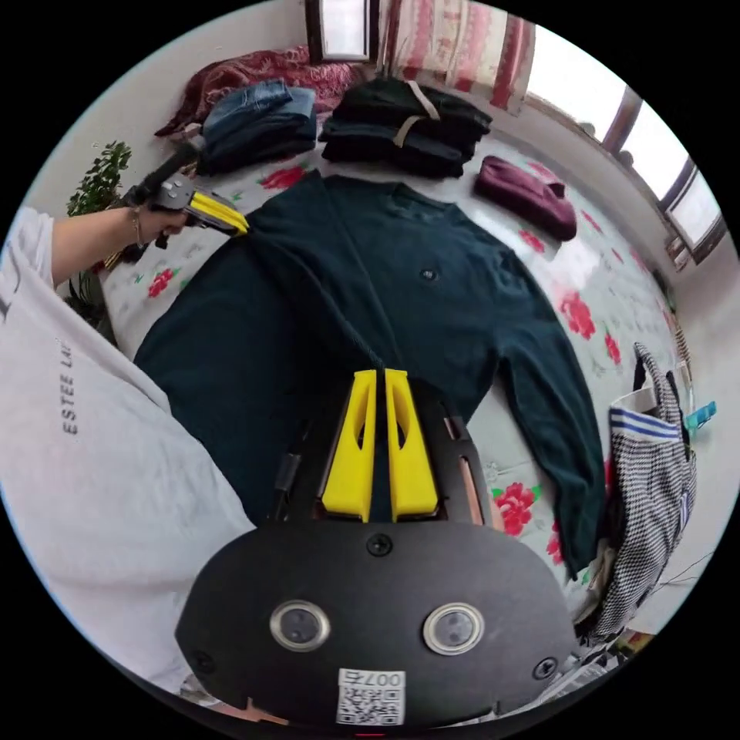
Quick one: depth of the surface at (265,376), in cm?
25.1 cm or so.
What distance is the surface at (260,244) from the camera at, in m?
Around 0.299 m.
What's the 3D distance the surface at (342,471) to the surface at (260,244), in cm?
The distance is about 38.3 cm.
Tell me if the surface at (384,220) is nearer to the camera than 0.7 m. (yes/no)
yes
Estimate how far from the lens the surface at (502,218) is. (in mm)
Somewhere near 363 mm.
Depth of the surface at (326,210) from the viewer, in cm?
Estimated at 33.4 cm.
